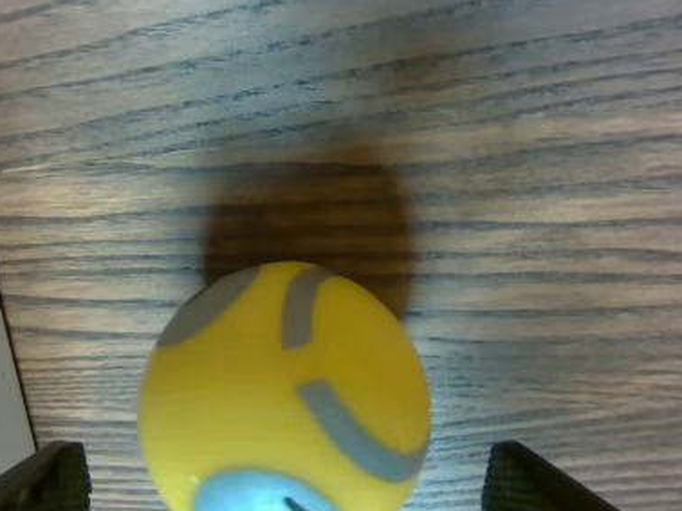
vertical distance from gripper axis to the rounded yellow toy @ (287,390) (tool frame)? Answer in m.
0.013 metres up.
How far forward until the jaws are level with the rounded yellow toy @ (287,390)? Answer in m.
0.005 metres.
